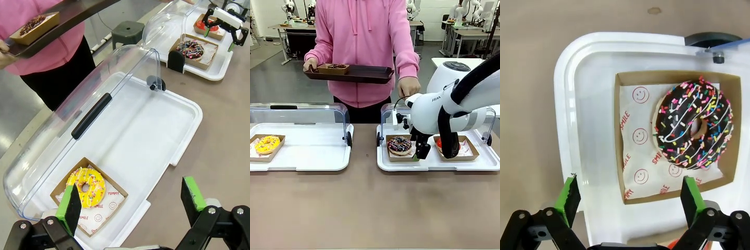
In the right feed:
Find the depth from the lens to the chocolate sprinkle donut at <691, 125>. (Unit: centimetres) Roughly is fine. I'd estimate 17 centimetres.
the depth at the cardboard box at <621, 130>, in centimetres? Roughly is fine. About 19 centimetres.
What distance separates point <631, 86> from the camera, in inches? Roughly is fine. I'd estimate 8 inches.
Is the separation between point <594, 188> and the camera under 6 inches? No
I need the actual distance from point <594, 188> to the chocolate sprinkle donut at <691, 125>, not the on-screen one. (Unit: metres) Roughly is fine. Just about 0.12 metres.
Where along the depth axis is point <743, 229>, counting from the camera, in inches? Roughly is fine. About 3 inches from the camera.
